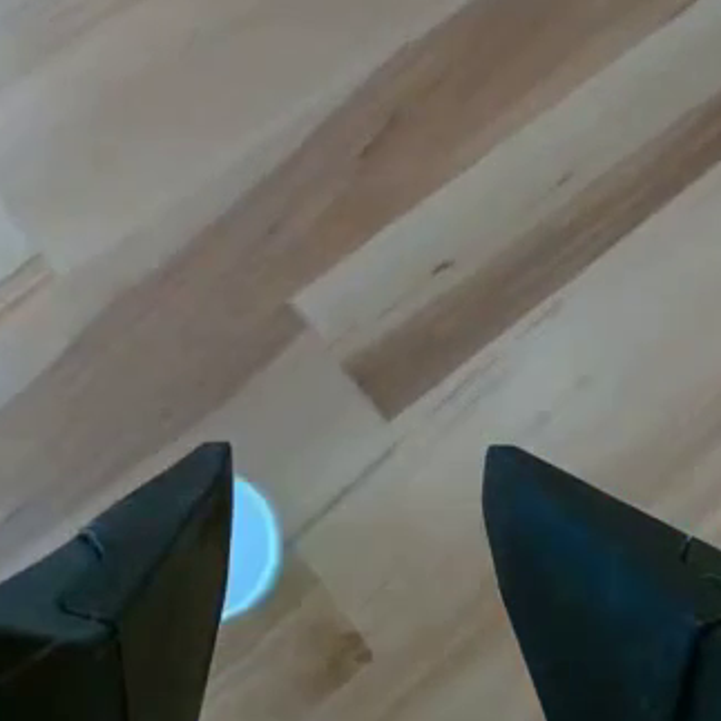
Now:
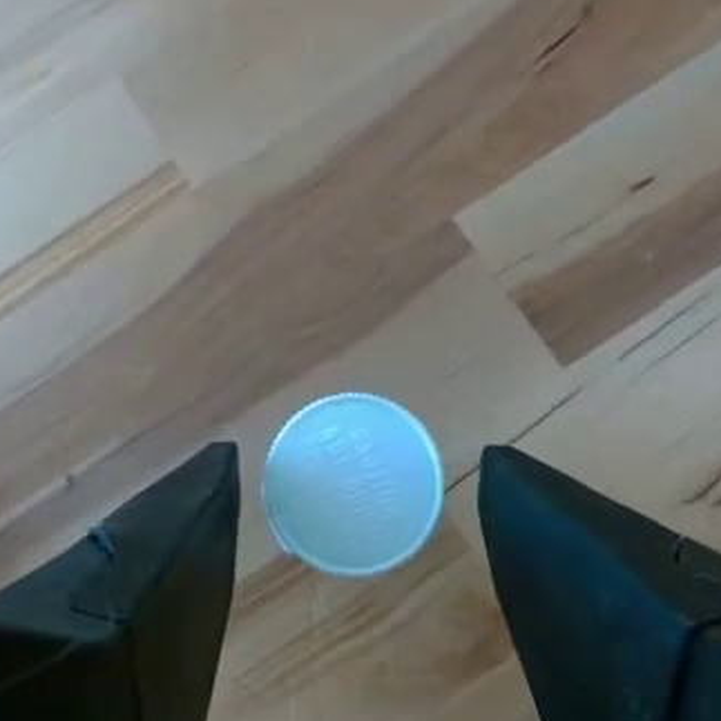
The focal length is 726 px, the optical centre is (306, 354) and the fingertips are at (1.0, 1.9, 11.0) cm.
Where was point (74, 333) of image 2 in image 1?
out of view
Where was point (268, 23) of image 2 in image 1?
[124, 126]
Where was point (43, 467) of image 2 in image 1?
out of view
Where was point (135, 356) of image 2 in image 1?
[12, 435]
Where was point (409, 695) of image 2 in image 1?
[275, 717]
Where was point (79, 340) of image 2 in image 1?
out of view
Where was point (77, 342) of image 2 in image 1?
out of view
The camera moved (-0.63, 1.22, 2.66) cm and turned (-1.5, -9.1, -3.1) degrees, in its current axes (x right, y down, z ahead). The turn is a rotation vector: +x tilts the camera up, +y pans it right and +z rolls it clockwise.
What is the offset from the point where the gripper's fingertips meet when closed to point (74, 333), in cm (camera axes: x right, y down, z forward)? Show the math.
Match in image 1: out of view, so can't triangulate
Estimated depth ~ 17.6 cm
Right of the camera = (x - centre x) * depth / focal length = (74 - 306) * 17.6 / 726 = -5.6 cm
Down from the camera = (y - centre y) * depth / focal length = (333 - 354) * 17.6 / 726 = -0.5 cm
Offset = (right, down, depth) - fingertips = (-5.6, -0.5, 17.6) - (1.0, 1.9, 11.0) = (-6.6, -2.4, 6.6) cm
Between the fingers? no
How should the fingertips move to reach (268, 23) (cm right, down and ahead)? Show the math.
Match in image 1: (124, 126)
Lens distortion: small
Corrected for the turn = (124, 126) rotated by (1.5, 9.1, 3.1) degrees = (255, 105)
Disparity in y = 105 - 23 = 82 px
Pixels from centre = 105 - 354 = -249 px
Depth = (focal length * move down - pixels from centre * move ahead) / disparity = (726 * 1.22 - (-249) * 2.66) / 82 = (885.72 - (-662.34)) / 82 = 1548.06 / 82 = 18.9 cm
Right of the camera = (x - centre x) * depth / focal length = (268 - 306) * 18.9 / 726 = -1.0 cm
Down from the camera = (y - centre y) * depth / focal length = (23 - 354) * 18.9 / 726 = -8.6 cm
Offset = (right, down, depth) - fingertips = (-1.0, -8.6, 18.9) - (1.0, 1.9, 11.0) = (-2.0, -10.5, 7.9) cm
Between the fingers? no
